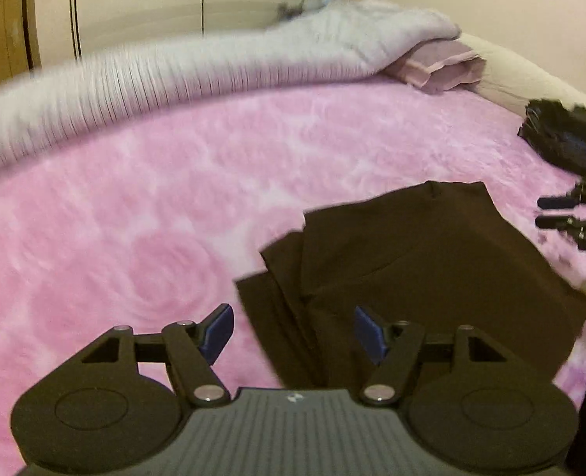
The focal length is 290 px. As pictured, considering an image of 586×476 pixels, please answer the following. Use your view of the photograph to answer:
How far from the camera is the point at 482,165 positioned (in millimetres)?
484

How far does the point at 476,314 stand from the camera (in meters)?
0.20

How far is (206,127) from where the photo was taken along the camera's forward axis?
1.666ft

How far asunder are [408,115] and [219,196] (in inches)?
21.13

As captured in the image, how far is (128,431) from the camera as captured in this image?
43 mm

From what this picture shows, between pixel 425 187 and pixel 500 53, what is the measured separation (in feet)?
4.00

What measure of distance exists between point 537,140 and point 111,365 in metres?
1.02

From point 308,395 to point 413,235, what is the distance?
8.93 inches

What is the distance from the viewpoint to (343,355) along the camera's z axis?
0.581 feet

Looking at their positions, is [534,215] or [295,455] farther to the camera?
[534,215]

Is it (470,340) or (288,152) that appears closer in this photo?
(470,340)

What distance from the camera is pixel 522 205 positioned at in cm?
38.9

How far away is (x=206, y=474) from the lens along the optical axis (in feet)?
0.12

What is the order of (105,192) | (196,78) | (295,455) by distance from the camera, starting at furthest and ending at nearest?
(196,78) > (105,192) > (295,455)

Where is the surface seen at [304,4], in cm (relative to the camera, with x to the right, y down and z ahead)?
(7.2, -155.1, 146.8)

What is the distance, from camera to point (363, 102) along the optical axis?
677 mm

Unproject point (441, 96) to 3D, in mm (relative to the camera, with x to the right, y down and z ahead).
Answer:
(524, -504, 849)

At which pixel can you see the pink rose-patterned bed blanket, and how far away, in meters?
(152, 209), 0.336 meters
